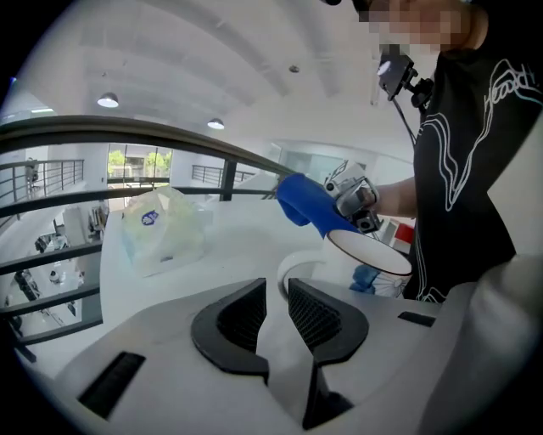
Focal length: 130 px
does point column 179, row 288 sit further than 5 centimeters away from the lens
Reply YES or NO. YES
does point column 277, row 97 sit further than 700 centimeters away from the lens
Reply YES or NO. NO
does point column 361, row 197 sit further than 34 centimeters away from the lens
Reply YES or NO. NO
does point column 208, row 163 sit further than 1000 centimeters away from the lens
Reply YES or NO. NO
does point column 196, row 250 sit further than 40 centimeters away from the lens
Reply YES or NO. NO
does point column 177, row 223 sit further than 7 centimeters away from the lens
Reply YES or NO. YES
